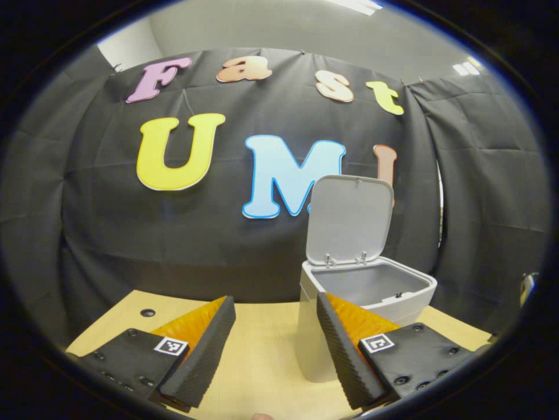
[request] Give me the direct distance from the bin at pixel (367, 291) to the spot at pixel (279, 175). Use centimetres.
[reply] About 53.1 centimetres.
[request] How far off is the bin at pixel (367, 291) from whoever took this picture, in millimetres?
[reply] Roughly 432 millimetres.
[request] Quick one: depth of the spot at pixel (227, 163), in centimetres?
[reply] I'd say 64.2 centimetres.
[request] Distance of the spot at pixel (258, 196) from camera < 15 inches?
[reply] No
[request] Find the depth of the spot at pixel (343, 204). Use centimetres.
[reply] Roughly 40.7 centimetres from the viewpoint.
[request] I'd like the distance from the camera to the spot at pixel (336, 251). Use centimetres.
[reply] Estimated at 42.5 centimetres.
